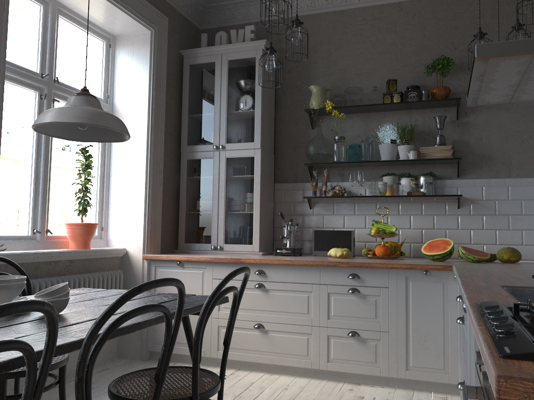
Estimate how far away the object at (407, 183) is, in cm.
395.6
